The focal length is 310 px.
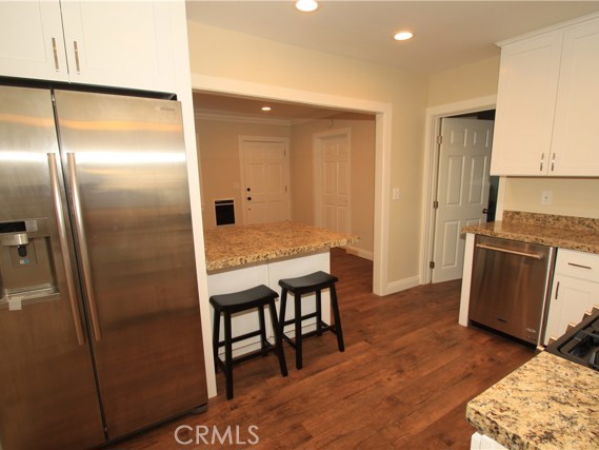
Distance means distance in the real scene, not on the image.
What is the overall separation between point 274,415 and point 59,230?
1.55m

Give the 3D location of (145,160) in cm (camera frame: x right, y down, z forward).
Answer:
(-76, -32, 160)

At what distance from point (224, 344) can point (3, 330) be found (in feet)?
3.77

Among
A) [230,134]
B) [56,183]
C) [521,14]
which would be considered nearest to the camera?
[56,183]

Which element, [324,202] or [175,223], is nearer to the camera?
[175,223]

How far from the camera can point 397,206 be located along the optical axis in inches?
142

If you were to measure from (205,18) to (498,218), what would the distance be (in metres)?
3.11

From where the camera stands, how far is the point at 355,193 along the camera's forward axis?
5296 millimetres

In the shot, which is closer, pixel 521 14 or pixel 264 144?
pixel 521 14

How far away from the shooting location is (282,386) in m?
2.20

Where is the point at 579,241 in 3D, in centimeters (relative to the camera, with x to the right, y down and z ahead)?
(198, 12, 214)

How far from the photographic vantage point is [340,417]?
190cm

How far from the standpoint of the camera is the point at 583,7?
202 cm

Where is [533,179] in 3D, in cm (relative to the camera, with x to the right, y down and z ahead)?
(217, -42, 283)

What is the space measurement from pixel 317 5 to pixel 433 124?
2160mm

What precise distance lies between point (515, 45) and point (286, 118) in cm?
418

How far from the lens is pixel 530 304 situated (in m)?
2.41

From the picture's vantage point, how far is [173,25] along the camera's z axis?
1.67 metres

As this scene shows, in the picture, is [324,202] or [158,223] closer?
[158,223]

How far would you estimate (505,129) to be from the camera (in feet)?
8.75

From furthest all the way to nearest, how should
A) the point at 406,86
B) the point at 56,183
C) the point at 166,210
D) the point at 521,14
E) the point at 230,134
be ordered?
the point at 230,134 → the point at 406,86 → the point at 521,14 → the point at 166,210 → the point at 56,183

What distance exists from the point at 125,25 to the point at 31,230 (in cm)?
106

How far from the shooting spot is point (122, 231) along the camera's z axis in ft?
5.19
